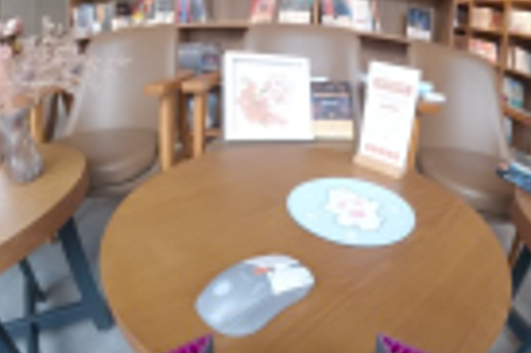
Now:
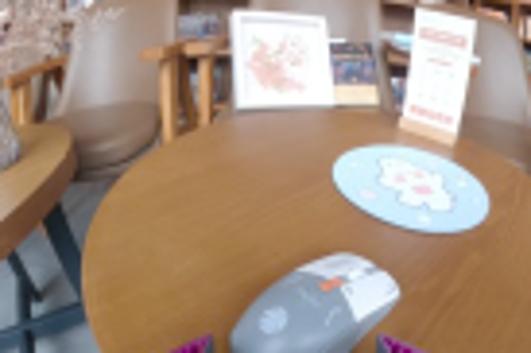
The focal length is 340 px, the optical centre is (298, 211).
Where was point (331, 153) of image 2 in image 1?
[291, 183]
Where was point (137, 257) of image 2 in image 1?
[140, 253]
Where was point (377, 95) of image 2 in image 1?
[353, 129]
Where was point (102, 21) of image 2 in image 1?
[110, 53]
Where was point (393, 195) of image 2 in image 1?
[331, 217]
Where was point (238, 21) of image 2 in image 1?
[230, 61]
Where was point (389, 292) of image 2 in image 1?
[304, 280]
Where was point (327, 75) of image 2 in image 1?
[307, 112]
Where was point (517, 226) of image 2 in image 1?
[434, 243]
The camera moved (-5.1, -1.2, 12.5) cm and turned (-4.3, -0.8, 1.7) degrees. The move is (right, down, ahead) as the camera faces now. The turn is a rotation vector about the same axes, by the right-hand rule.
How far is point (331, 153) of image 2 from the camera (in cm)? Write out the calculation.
Same point in image 1: (291, 183)
Lens distortion: small
Without the rotation = (291, 183) rotated by (4.3, 0.8, -1.7) degrees = (294, 157)
Parallax in x = 294 − 331 = -37 px
Pixels from centre = 294 − 298 = -4 px
Depth = (focal length × move right − pixels from centre × move ahead) ÷ parallax = (340 × (-5.1) − (-4) × 12.5) ÷ (-37) = (-1734 − (-50)) ÷ (-37) = -1684 ÷ (-37) = 45.5 cm
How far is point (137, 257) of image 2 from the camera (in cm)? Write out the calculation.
Same point in image 1: (140, 253)
Lens distortion: too large to triangulate
Depth by eye ≈ 27.1 cm
